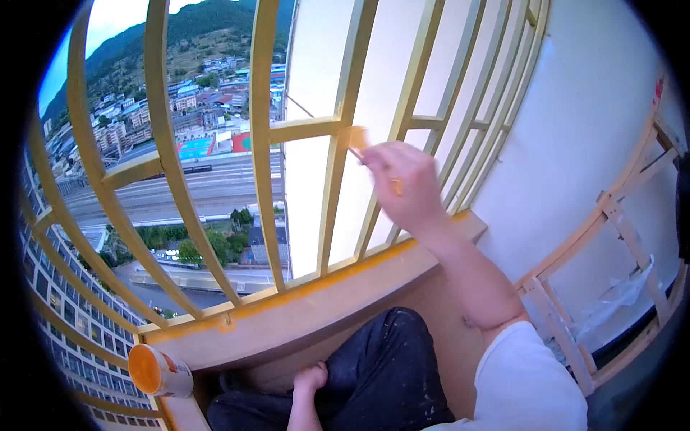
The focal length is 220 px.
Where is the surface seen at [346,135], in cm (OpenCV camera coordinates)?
(-1.6, -10.7, 31.2)

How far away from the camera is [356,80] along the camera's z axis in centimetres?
25.9

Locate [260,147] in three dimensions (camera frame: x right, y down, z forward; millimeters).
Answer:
(-120, -76, 250)

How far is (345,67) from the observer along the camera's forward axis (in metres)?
0.247

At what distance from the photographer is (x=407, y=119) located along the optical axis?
358mm

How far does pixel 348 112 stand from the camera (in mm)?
287

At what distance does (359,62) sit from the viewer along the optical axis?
242 millimetres

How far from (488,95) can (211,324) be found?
0.955 meters

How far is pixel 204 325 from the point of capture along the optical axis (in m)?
0.405

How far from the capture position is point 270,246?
0.384 meters

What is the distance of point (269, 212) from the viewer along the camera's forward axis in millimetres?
326

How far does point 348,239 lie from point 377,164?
0.750 m

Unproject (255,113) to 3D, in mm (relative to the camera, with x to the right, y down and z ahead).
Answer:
(-116, -109, 218)

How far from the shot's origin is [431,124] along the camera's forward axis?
0.418 m
